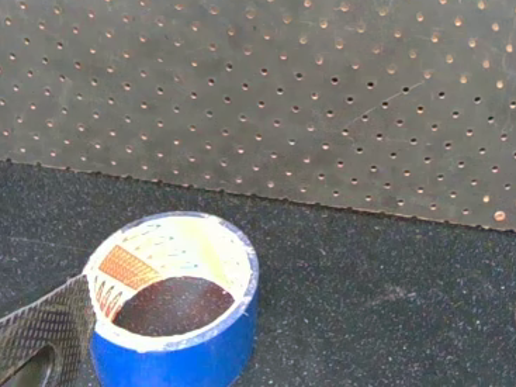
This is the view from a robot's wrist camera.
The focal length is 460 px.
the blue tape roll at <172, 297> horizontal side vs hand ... left
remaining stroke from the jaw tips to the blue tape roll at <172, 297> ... 5.2 inches
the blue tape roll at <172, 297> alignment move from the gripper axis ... left by 3.4 inches, down by 6.0 inches
